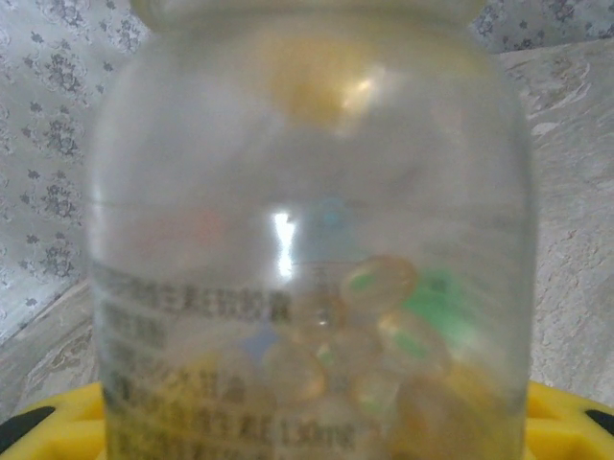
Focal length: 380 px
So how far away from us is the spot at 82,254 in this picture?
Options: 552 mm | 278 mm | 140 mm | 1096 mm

552 mm

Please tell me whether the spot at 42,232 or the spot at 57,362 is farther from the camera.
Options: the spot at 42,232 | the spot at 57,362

the spot at 42,232

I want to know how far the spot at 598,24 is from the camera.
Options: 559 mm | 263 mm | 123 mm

559 mm

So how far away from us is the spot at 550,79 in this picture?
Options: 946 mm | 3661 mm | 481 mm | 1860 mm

481 mm

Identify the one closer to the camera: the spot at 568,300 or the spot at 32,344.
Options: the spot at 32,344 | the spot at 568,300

the spot at 568,300

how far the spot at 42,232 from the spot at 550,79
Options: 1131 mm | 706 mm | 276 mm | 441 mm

706 mm

